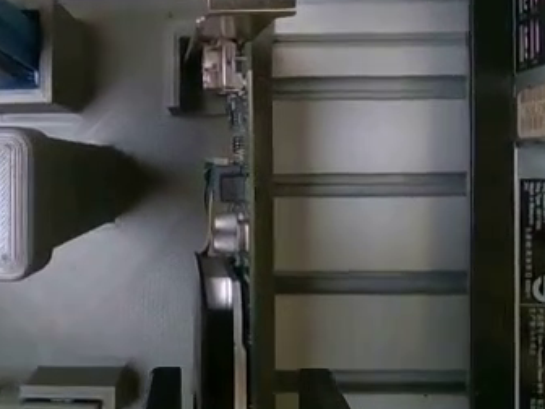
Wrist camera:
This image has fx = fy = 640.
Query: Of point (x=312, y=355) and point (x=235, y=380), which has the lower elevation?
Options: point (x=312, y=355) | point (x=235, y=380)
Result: point (x=312, y=355)
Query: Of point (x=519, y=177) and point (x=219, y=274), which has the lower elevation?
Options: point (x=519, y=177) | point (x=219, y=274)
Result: point (x=519, y=177)
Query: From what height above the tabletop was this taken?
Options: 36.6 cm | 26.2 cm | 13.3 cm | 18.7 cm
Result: 26.2 cm
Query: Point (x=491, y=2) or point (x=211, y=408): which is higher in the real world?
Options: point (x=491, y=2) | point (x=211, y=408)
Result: point (x=211, y=408)
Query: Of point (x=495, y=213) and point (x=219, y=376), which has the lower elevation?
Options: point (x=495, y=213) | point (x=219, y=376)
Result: point (x=495, y=213)
